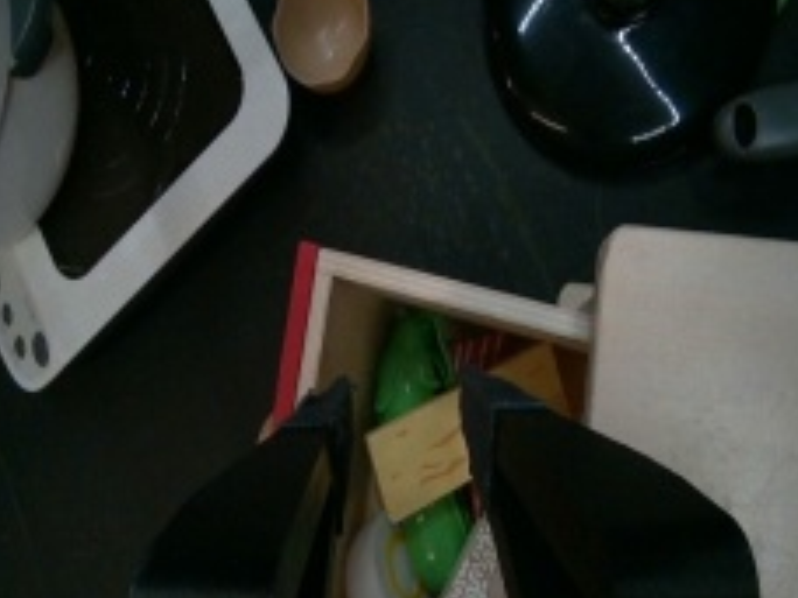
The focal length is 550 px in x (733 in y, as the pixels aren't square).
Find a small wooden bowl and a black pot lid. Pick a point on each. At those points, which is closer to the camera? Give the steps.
Small wooden bowl: pixel (327, 22), depth ≈ 25.4 cm
Black pot lid: pixel (631, 29), depth ≈ 21.9 cm
Comparison: 21.9 < 25.4
Closer: black pot lid
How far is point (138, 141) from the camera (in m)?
0.247
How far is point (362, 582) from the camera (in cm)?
20.8
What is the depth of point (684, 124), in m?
0.217
